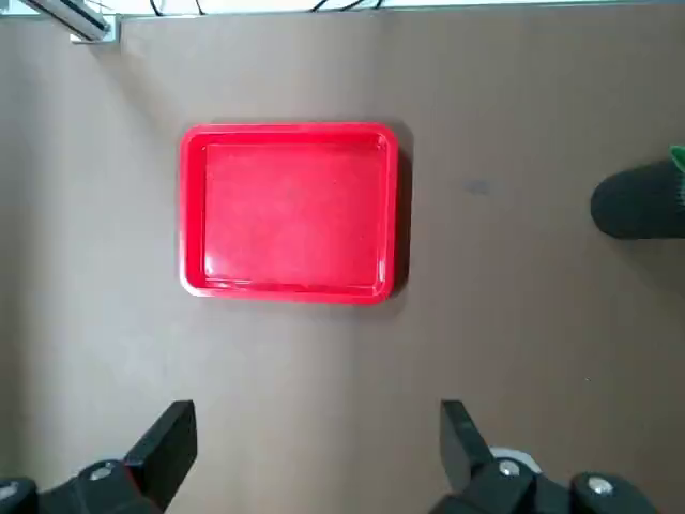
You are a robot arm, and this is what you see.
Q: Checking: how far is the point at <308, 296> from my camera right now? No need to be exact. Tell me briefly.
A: Around 62 centimeters.
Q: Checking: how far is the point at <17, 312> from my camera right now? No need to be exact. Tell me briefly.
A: Around 72 centimeters.
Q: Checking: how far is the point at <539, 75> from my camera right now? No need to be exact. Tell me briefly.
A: Around 59 centimeters.
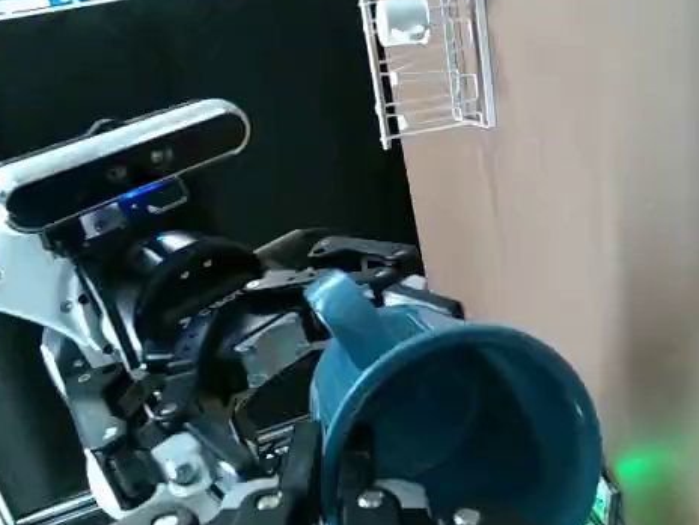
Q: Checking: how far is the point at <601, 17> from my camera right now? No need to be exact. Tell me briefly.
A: Around 65 centimeters.
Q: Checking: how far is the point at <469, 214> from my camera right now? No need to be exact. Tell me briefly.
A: Around 117 centimeters.
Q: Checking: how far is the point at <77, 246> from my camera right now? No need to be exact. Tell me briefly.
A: Around 28 centimeters.
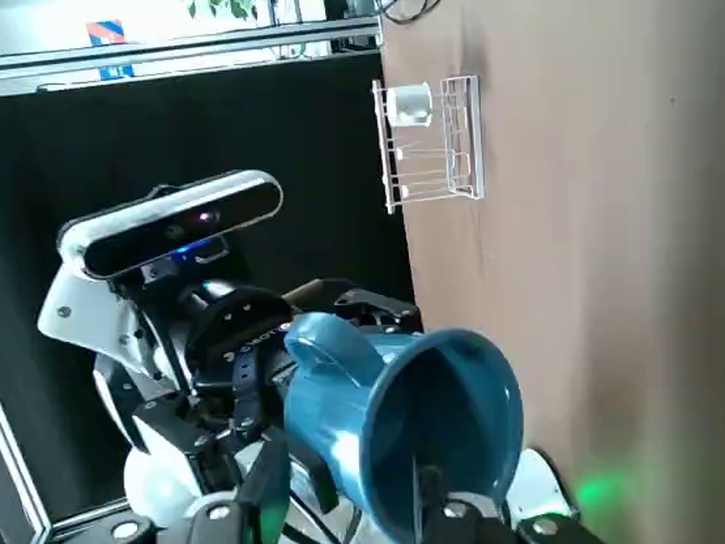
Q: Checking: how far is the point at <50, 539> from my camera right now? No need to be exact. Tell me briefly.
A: Around 136 centimeters.
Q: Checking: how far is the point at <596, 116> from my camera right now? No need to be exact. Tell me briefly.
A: Around 65 centimeters.
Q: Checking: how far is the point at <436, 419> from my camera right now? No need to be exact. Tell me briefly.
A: Around 20 centimeters.
